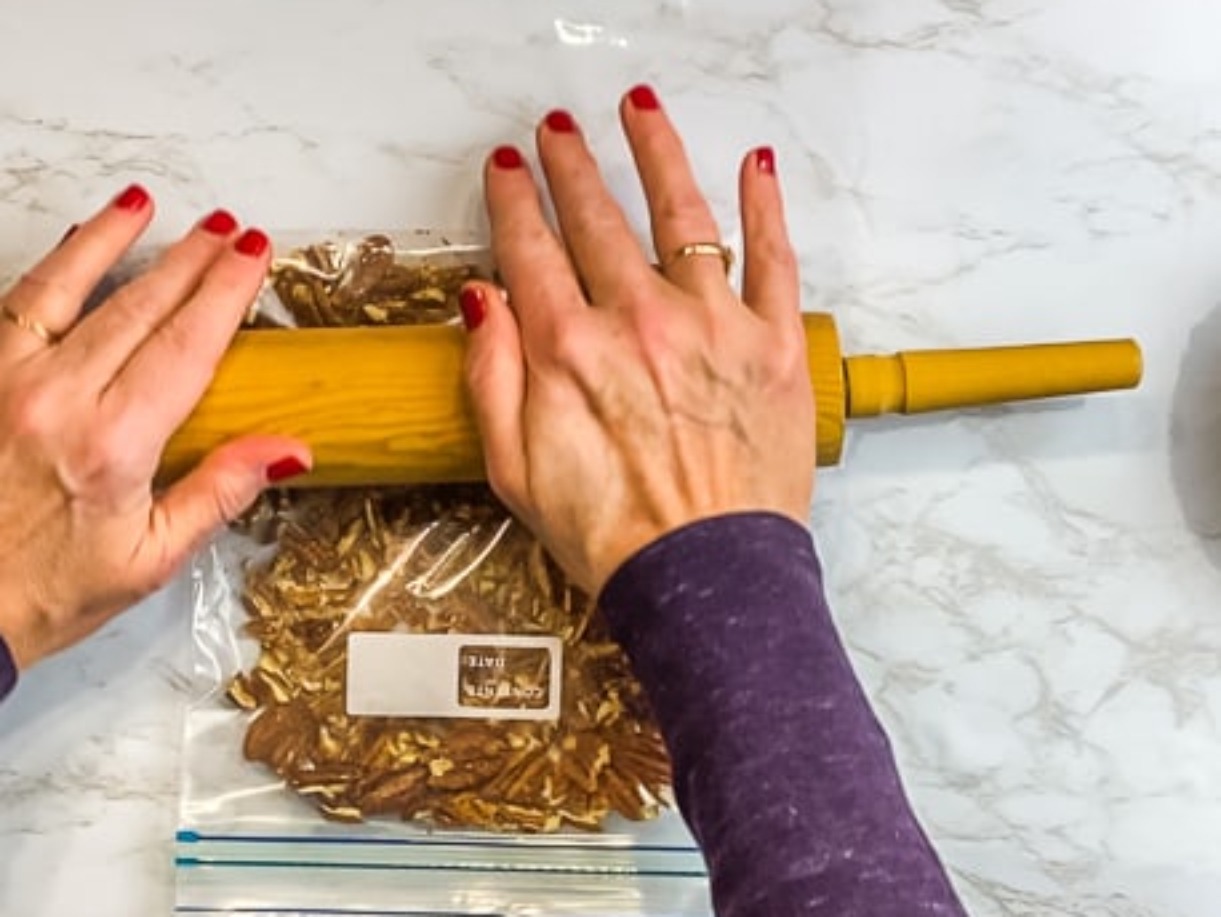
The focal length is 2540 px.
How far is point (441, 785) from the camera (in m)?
0.868
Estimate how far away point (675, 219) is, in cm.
84.0
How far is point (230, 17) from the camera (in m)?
0.893
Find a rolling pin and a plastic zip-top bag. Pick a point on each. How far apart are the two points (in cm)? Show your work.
Rolling pin: at (435, 422), depth ≈ 82.6 cm
Plastic zip-top bag: at (411, 691), depth ≈ 86.5 cm
Difference in the image plane ≈ 9.0 cm
Depth difference = 86.5 - 82.6 = 3.9 cm
Distance = √(difference in the image plane² + depth difference²) = √(9.0² + 3.9²) = 9.8 cm
